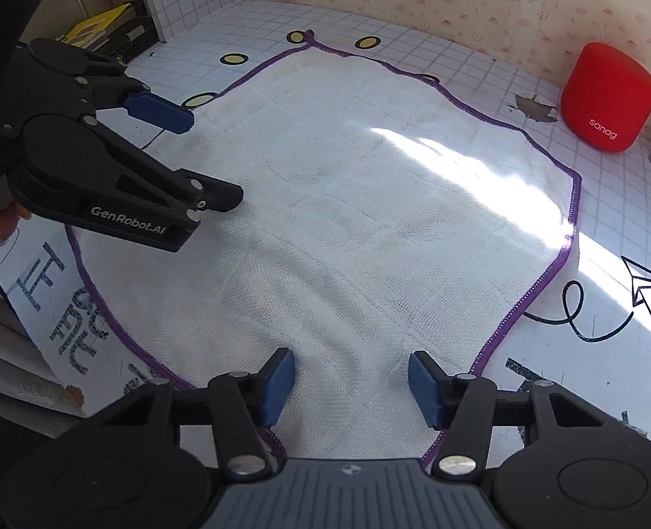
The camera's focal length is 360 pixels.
Tell me the distance from the camera to the point at (201, 232).
(A) 37.0 cm (B) 20.4 cm (C) 67.2 cm (D) 121.7 cm
(B)
Between the point at (73, 359) and the point at (348, 35), which is nearer the lens?
(A) the point at (73, 359) (B) the point at (348, 35)
(A)
Find how much deeper the point at (233, 329) is than the point at (82, 158) in this image.
(A) 6.6 cm (B) 3.8 cm (C) 11.3 cm
(A)
What distance separates the point at (615, 407) from the camera?
(A) 6.9 cm (B) 13.8 cm
(B)
Measure the straight-line distance from the point at (615, 407) to the point at (82, 158).
(A) 15.1 cm (B) 28.2 cm
(B)
